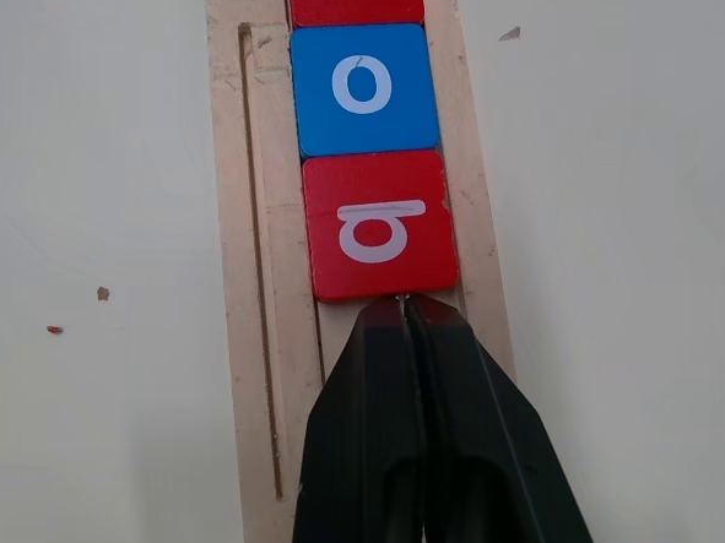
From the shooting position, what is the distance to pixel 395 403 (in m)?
0.063

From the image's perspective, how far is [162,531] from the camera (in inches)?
4.69

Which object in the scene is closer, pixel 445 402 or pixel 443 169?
pixel 445 402

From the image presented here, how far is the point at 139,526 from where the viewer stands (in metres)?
0.119

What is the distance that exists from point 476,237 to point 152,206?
0.280 ft

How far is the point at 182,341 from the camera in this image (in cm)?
12.5

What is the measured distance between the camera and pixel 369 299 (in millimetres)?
98

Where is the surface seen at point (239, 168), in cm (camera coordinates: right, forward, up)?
(-2.9, 11.2, 2.4)

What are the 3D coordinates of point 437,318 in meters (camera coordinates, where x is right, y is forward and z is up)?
(0.013, 0.082, -0.008)

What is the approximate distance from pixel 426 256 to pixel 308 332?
3.0 cm

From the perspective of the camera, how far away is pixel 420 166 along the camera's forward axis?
0.110 meters

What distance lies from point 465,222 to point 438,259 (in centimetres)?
2.1

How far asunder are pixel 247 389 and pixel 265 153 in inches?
2.07

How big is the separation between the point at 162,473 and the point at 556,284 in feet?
0.378

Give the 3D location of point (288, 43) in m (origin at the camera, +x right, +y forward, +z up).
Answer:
(-0.017, 0.114, 0.054)

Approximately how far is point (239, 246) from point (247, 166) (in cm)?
2.0

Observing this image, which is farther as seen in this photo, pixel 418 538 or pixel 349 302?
pixel 349 302

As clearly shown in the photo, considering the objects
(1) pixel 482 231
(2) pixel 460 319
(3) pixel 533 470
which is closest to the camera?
(3) pixel 533 470

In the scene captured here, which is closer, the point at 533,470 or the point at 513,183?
the point at 533,470

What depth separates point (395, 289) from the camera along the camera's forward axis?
3.82 inches

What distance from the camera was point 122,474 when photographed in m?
0.120

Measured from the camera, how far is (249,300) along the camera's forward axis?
105mm

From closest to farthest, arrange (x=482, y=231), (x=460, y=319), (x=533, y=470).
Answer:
(x=533, y=470)
(x=460, y=319)
(x=482, y=231)
